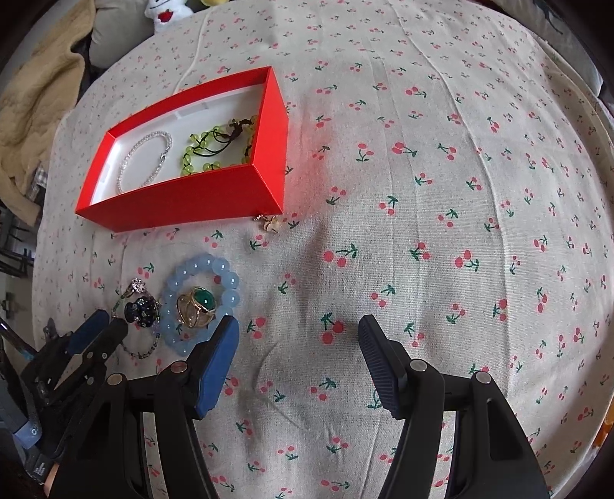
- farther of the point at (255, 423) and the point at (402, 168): The point at (402, 168).
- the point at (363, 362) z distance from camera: 11.5 cm.
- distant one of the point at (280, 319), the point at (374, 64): The point at (374, 64).
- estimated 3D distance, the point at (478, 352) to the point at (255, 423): 13.9 cm.
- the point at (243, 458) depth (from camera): 10.8 cm.
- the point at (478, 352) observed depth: 10.2 cm.
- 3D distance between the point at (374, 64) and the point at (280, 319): 23.6 cm.
